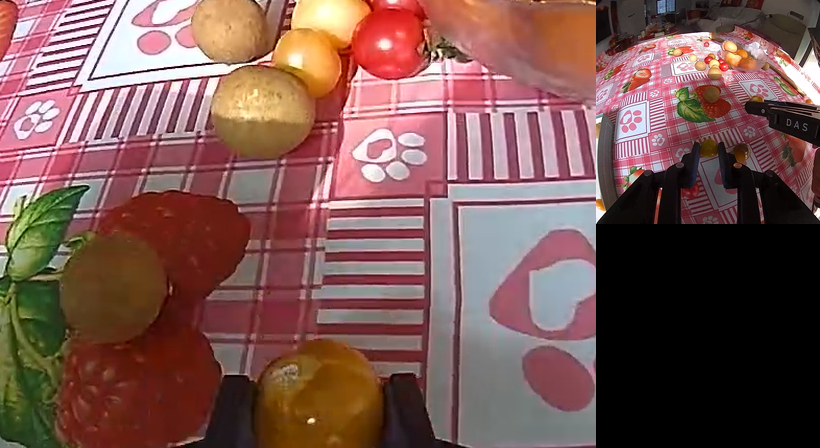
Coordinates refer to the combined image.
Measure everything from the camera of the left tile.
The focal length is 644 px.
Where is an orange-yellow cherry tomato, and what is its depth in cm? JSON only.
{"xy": [321, 416], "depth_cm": 11.2}
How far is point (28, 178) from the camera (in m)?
0.20
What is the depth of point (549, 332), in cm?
13.2
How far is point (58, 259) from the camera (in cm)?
17.5
